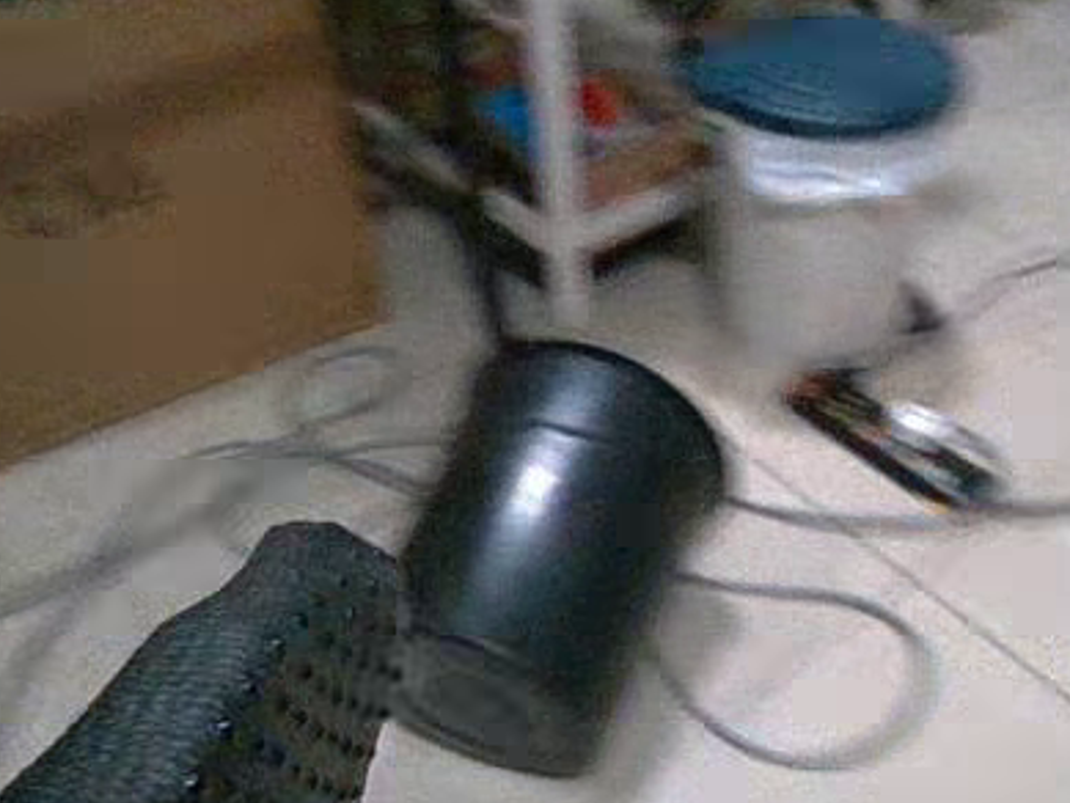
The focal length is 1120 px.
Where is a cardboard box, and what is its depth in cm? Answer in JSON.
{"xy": [94, 207], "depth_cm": 98.6}
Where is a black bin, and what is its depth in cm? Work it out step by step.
Pixel: (579, 488)
Endpoints: (467, 750), (632, 361)
Size in pixels = sqrt((632 - 467)^2 + (750 - 361)^2) = 423 px
Actual size: about 31.2 cm
Distance = focal length * actual size / size in pixels = 1120 * 31.2 / 423 = 82.6 cm
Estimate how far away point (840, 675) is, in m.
0.915
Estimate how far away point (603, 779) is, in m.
0.848
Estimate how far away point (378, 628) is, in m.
0.094
